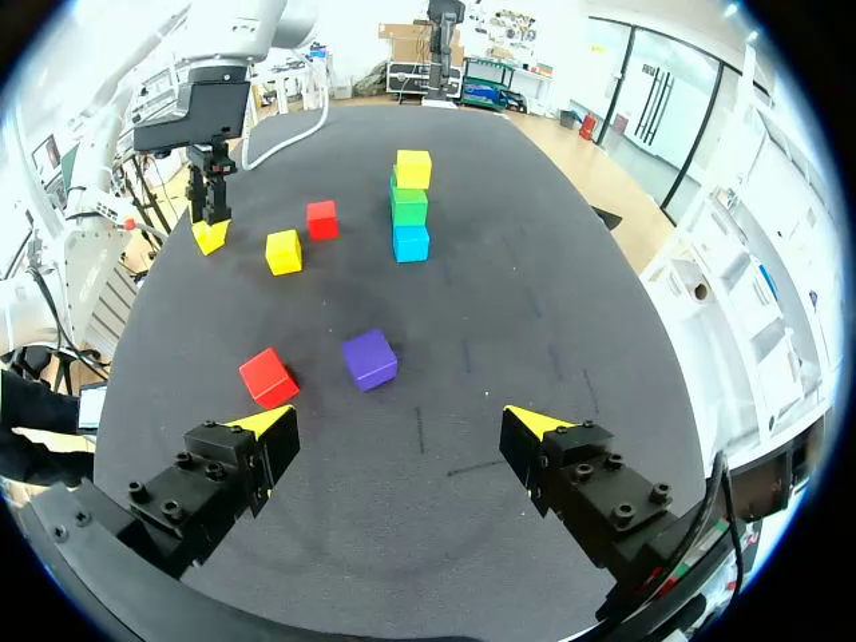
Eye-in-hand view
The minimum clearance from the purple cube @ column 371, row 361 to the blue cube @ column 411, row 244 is 96 millimetres.
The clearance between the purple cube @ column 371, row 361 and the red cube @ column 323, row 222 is 140 millimetres.
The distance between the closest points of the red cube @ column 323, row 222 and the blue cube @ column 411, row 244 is 64 millimetres.
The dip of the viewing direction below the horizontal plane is 57 degrees.
